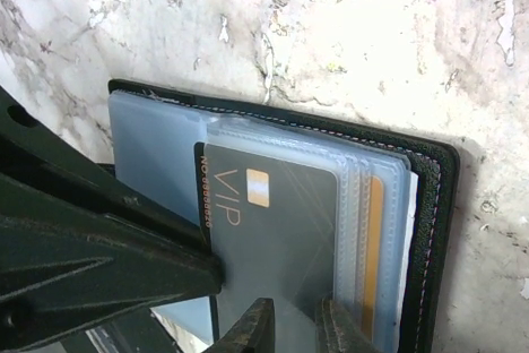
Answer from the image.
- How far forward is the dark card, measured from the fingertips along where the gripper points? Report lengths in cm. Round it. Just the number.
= 3
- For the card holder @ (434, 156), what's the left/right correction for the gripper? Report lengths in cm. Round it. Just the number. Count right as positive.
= 4
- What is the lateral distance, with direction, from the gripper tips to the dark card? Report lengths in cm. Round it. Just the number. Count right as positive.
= -1
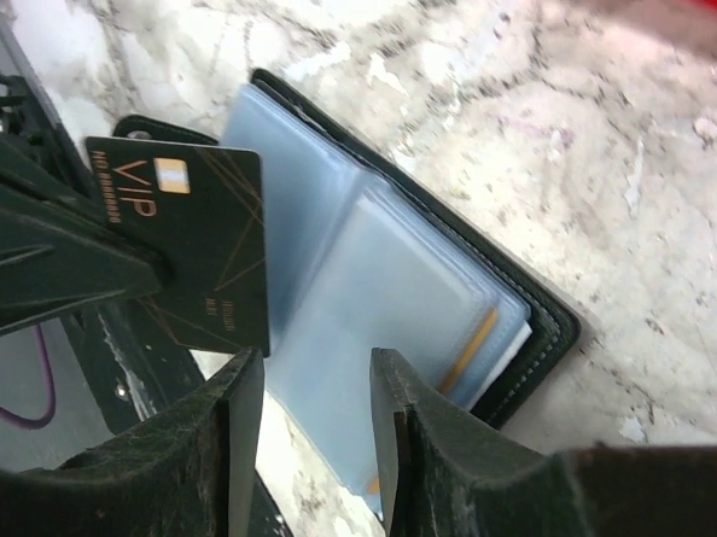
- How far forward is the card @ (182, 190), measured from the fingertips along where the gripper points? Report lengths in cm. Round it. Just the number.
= 4
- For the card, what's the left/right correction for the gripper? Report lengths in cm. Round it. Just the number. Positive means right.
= -4
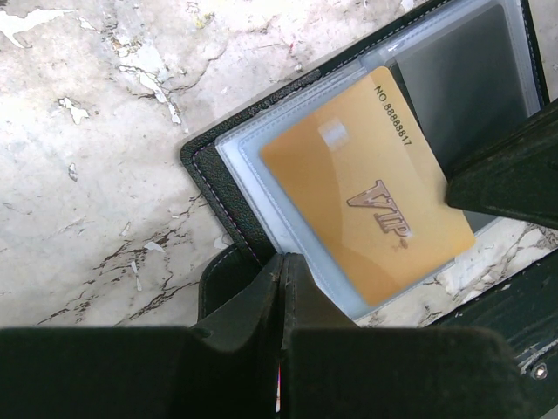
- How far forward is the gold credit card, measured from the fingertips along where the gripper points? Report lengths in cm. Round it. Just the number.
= 2
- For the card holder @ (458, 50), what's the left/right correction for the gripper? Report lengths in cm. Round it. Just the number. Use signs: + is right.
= 7
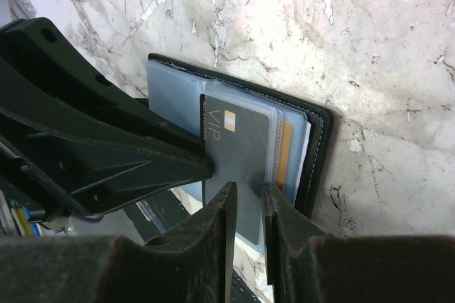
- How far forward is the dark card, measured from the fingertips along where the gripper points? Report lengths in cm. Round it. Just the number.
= 3
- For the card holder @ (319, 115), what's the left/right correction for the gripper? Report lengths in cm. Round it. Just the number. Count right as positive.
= 3
